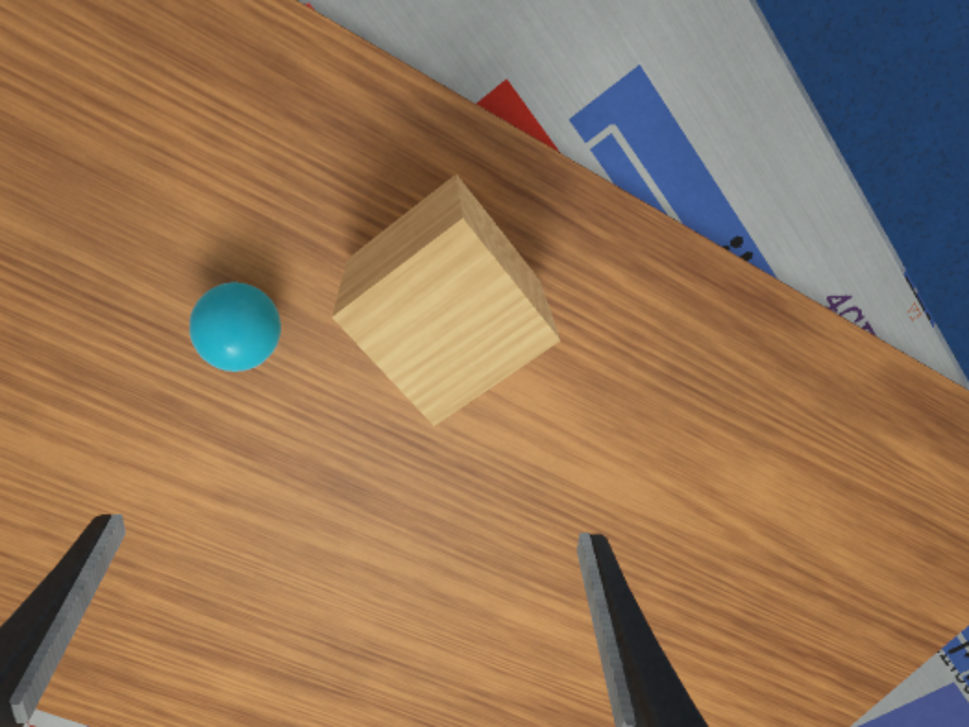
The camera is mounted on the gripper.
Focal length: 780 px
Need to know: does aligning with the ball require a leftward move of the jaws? Yep
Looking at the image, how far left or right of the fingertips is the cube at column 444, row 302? Probably 16 mm right.
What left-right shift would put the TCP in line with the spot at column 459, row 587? Something like 23 mm right.
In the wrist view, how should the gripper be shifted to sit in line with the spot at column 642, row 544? Move the gripper 93 mm right and 121 mm down.
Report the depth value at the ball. 228 mm.
